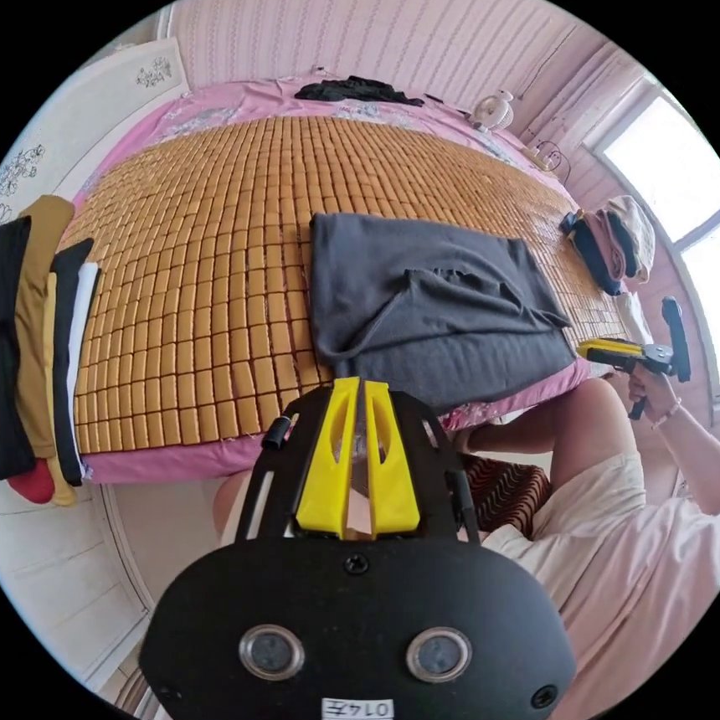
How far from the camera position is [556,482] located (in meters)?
0.327

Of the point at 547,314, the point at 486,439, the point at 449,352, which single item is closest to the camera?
the point at 449,352

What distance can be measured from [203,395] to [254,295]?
0.491ft

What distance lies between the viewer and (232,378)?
0.268m

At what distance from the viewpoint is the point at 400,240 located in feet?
1.267

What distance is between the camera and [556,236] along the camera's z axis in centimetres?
62.0

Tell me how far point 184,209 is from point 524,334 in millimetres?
713

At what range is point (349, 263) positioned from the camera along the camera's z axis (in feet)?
1.135

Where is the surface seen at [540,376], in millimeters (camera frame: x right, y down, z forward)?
(352, 25, 378)

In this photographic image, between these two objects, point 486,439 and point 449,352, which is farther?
point 486,439

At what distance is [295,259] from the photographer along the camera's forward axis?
0.334 meters

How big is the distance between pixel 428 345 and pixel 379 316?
0.267 ft

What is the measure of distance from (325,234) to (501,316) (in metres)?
0.337

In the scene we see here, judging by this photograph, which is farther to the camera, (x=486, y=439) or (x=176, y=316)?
(x=486, y=439)

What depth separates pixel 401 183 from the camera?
46.4 centimetres

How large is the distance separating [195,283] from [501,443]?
0.883 meters

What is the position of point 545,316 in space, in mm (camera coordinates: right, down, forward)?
(417, -108, 429)

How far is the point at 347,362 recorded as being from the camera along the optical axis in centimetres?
30.1

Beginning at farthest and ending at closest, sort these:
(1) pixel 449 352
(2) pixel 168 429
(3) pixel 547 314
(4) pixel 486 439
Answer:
1. (4) pixel 486 439
2. (3) pixel 547 314
3. (1) pixel 449 352
4. (2) pixel 168 429

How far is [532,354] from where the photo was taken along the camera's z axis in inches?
15.08

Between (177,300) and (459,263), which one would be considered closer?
(177,300)

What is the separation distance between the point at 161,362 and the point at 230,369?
0.361ft

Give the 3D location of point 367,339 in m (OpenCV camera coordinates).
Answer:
(0.011, -0.027, 0.311)
